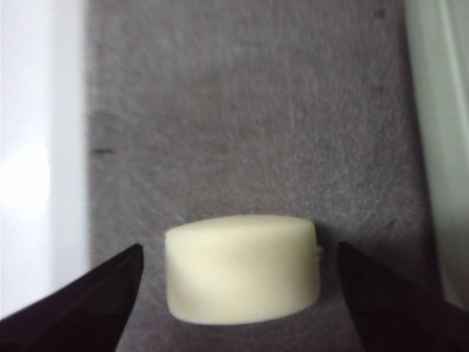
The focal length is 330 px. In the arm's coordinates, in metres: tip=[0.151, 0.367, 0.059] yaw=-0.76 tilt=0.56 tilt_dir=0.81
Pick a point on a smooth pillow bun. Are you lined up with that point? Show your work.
Smooth pillow bun: pixel (241, 268)
Where the gripper would land: (243, 254)
Gap right in the picture ≈ 0.000 m
Gap up in the picture ≈ -0.004 m
Picture right, in the arm's axes = (cos(yaw), sin(yaw)) = (cos(-0.76), sin(-0.76)) = (0.725, -0.689)
Picture up, in the arm's axes = (-sin(yaw), cos(yaw)) = (0.689, 0.725)
Move = gap right · picture right + gap up · picture up = 0.000 · (0.725, -0.689) + (-0.004) · (0.689, 0.725) = (-0.003, -0.003) m
Target = tip + move = (0.151, 0.367) + (-0.003, -0.003) = (0.148, 0.364) m
Length of the move = √((-0.003)² + (-0.003)²) = 0.004 m
Lined up (within 0.02 m)? 0.004 < 0.02, so yes
